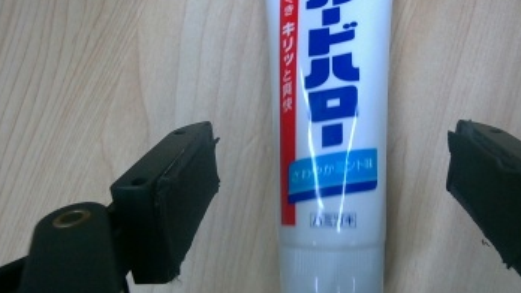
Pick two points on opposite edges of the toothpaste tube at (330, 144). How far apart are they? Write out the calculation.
Real size ~ 4.1 cm
Opposite edges: (276, 144), (385, 144)
Size in pixels = 385 - 276 = 109 px
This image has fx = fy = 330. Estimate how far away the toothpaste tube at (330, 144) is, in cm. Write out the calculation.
Depth = focal length * real size / size in pixels = 330 * 4.1 / 109 = 12.4 cm
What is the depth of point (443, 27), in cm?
14.4
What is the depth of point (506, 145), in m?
0.08
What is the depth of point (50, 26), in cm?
15.9
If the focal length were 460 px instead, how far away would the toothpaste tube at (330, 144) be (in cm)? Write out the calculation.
Depth = focal length * real size / size in pixels = 460 * 4.1 / 109 = 17.3 cm
